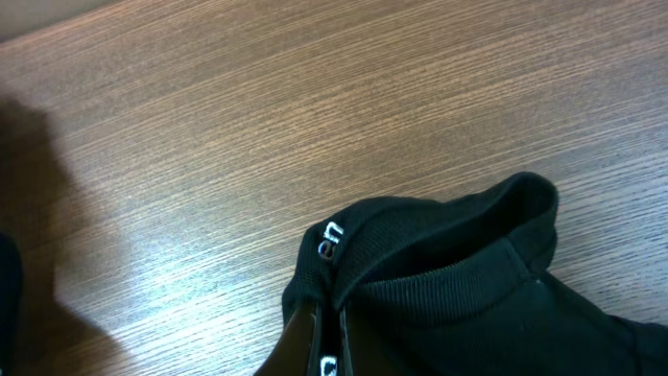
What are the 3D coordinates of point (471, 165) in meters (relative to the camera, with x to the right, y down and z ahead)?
(0.076, -0.013, 0.188)

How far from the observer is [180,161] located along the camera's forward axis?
21.7 centimetres

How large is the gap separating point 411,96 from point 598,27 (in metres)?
0.116

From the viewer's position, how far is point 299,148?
207 mm

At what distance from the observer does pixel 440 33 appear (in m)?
0.212

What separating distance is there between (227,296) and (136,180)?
0.099 m

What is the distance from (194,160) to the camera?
0.709 ft

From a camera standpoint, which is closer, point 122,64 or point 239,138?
point 239,138

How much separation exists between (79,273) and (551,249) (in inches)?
10.66

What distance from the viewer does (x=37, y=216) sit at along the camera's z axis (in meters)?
0.223

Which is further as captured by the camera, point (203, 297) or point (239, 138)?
point (239, 138)

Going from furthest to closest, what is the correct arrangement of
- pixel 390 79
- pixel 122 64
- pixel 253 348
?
pixel 122 64, pixel 390 79, pixel 253 348

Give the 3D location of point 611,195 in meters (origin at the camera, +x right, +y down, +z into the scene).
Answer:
(0.143, 0.004, 0.173)

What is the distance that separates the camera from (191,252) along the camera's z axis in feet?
0.657

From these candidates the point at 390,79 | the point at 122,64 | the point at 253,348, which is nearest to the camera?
the point at 253,348

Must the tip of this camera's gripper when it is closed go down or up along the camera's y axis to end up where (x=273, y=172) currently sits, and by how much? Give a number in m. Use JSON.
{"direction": "up", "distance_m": 0.043}

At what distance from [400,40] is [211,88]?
12.9cm

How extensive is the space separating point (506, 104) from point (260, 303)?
0.588 feet

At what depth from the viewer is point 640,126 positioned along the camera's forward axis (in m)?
0.180

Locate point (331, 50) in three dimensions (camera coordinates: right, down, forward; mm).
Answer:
(-2, -90, 221)

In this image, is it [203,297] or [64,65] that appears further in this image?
[64,65]

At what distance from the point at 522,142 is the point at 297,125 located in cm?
13.0

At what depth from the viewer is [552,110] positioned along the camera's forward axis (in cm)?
18.9

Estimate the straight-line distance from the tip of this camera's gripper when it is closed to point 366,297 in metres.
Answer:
0.015

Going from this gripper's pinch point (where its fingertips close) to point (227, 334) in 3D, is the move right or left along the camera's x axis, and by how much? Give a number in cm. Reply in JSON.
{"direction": "left", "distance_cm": 5.8}

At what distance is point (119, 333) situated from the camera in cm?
19.4

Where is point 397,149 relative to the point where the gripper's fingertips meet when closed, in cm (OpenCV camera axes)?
(3.7, -5.6, 10.2)
